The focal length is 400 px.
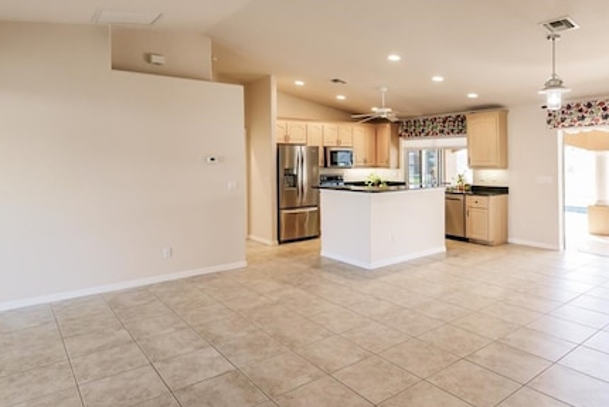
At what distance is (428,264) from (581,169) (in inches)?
255

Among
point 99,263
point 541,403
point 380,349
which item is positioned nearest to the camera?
point 541,403

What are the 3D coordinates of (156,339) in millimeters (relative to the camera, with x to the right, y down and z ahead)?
(-1256, 1148, 3633)

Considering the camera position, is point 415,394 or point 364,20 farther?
point 364,20

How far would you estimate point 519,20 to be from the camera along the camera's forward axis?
352 cm

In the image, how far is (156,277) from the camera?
5.24 metres

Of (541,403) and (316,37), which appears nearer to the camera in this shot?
(541,403)

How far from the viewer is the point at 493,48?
4.31 metres

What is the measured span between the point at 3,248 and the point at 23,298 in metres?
0.57

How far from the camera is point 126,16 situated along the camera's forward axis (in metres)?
4.25

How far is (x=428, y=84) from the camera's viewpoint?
615cm

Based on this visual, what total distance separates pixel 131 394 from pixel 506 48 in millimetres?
4759

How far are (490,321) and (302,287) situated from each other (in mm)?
2110

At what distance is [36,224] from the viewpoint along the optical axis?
448 centimetres

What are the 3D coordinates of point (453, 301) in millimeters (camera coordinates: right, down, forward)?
(1609, 1030, 4282)

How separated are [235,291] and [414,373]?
2500 millimetres

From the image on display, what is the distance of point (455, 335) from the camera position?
11.4 ft

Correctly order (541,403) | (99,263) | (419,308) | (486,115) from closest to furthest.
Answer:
(541,403), (419,308), (99,263), (486,115)

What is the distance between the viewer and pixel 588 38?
3.71 m

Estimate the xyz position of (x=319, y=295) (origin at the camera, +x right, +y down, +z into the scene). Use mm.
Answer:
(182, 1012, 4579)

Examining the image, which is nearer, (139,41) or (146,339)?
(146,339)

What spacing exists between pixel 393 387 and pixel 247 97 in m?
6.15

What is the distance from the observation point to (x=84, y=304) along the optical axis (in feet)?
14.9
